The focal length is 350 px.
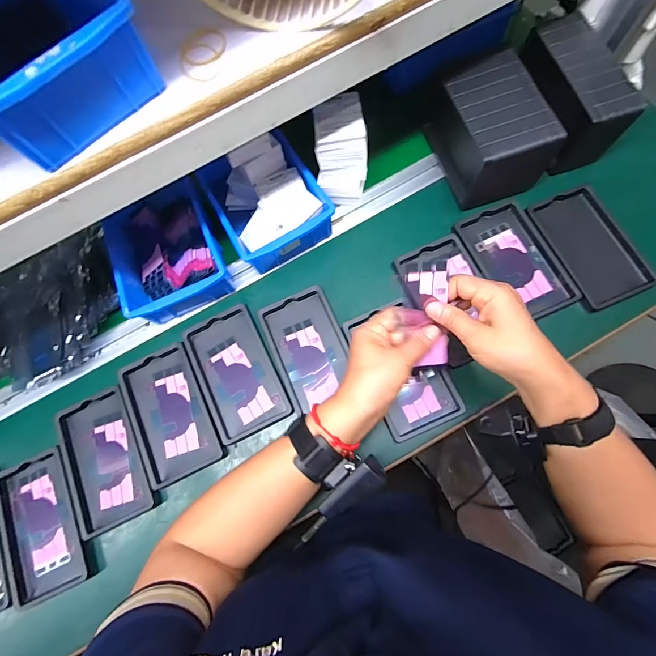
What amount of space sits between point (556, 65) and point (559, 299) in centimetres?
28.1

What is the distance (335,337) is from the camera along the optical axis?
0.453 m

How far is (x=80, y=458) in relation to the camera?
44.5 centimetres

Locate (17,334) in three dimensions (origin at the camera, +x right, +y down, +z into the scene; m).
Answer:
(-0.432, 0.009, 0.486)

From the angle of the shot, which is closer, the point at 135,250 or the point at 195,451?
the point at 195,451

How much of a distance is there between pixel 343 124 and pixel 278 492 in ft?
1.327

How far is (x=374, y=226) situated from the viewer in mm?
509

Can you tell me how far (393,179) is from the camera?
1.681 ft

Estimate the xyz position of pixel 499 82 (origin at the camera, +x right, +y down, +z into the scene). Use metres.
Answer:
(0.204, -0.292, 0.414)

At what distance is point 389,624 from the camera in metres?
0.234

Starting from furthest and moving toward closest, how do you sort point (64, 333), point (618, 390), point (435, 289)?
point (618, 390), point (64, 333), point (435, 289)

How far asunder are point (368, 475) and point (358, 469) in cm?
1.0

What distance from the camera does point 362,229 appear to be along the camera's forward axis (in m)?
0.512

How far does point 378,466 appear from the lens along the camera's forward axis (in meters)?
0.342

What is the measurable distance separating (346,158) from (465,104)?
0.503 feet

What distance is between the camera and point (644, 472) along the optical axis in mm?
307

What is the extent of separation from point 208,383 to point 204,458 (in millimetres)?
91

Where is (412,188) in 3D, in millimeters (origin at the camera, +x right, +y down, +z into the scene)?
(123, -203, 508)

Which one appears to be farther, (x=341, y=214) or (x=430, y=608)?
(x=341, y=214)

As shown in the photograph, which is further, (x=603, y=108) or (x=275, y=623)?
(x=603, y=108)

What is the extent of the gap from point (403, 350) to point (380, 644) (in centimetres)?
21.2

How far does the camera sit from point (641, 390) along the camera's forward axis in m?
0.967

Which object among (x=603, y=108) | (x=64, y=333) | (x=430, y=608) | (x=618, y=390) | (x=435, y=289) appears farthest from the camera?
(x=618, y=390)
